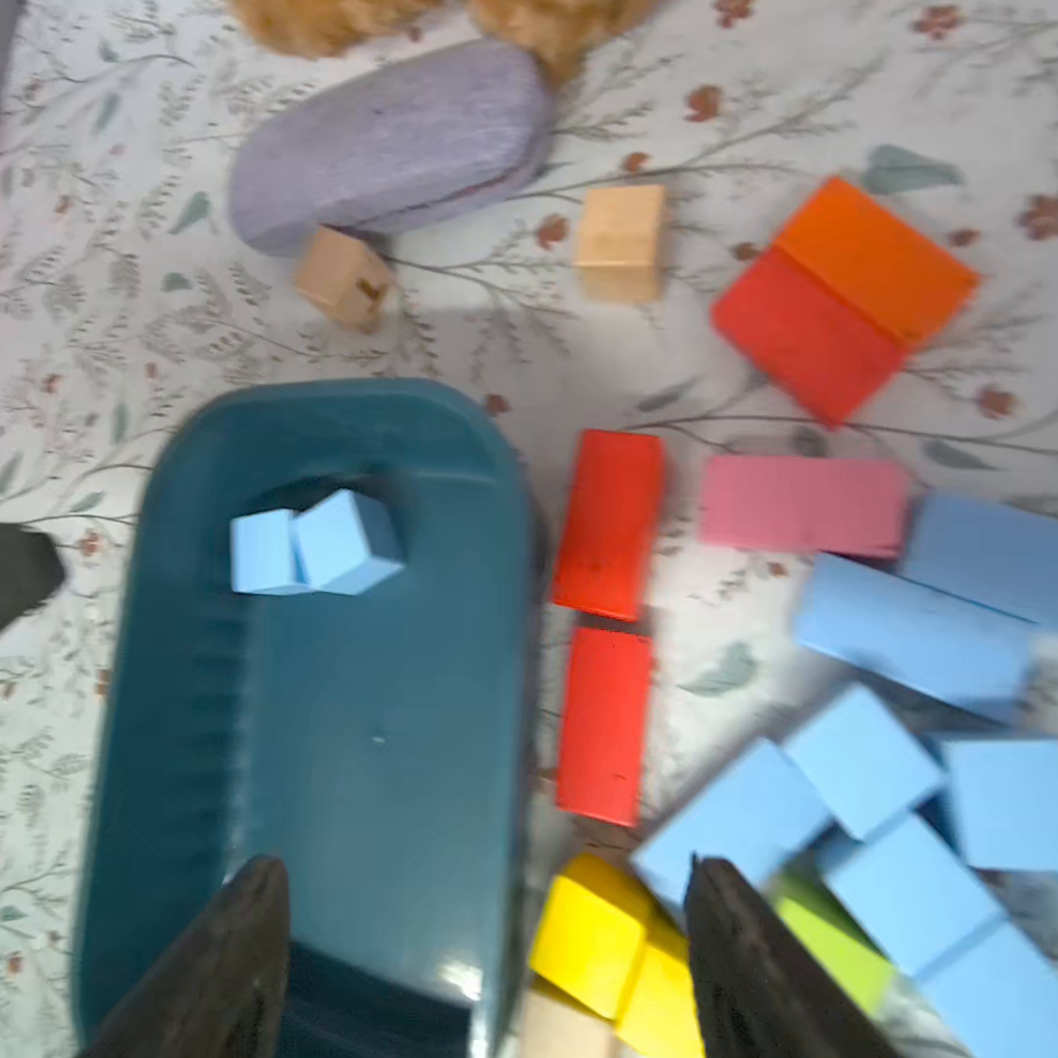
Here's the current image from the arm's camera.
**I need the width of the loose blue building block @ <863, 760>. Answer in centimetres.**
It measures about 3.0 centimetres.

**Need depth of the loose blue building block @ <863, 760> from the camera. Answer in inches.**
Roughly 7.3 inches from the viewpoint.

